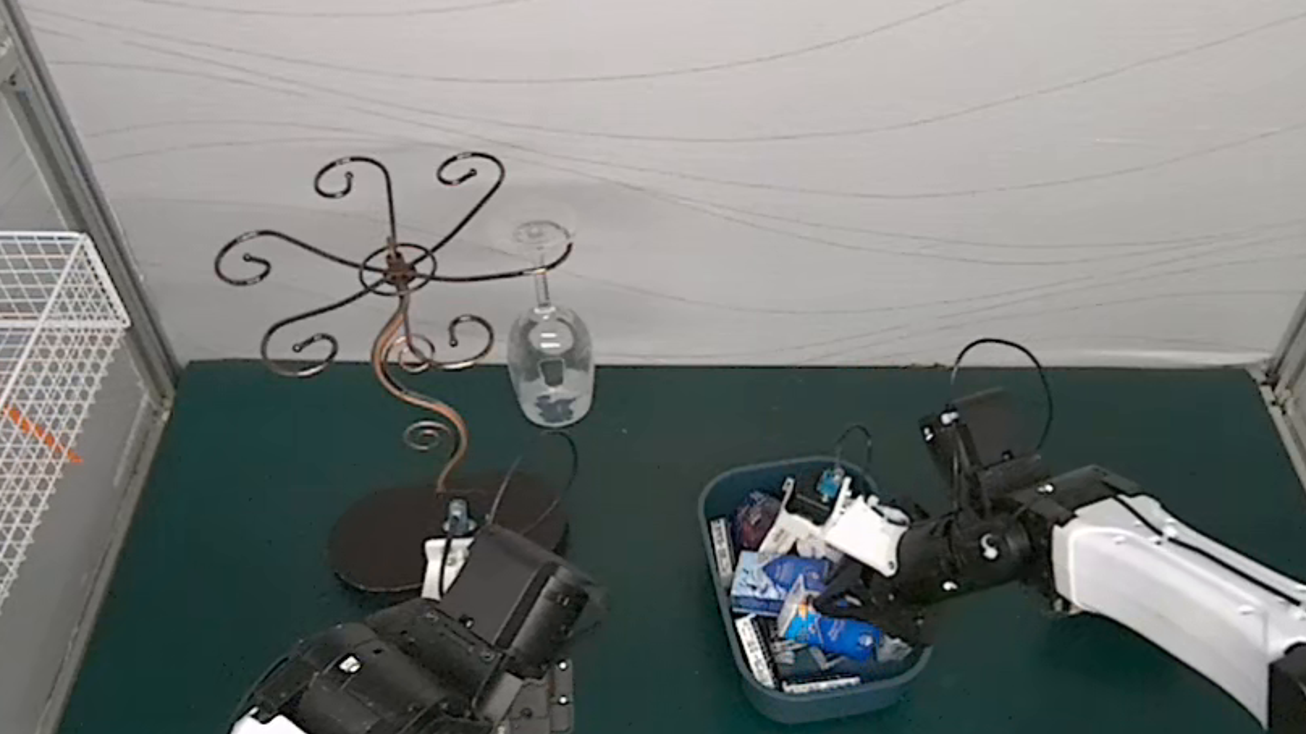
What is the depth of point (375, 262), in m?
0.867
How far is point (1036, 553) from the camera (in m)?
0.705
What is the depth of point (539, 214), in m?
0.871
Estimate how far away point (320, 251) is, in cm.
87.9
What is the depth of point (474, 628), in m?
0.573
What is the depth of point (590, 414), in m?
0.979
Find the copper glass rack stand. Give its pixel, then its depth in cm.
(406, 272), 86.7 cm
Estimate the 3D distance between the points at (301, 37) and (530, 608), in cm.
63.7
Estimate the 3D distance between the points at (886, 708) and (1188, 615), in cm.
40.4
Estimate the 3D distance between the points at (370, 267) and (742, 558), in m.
0.384
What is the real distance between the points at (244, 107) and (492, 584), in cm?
65.1
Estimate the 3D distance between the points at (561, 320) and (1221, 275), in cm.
68.6
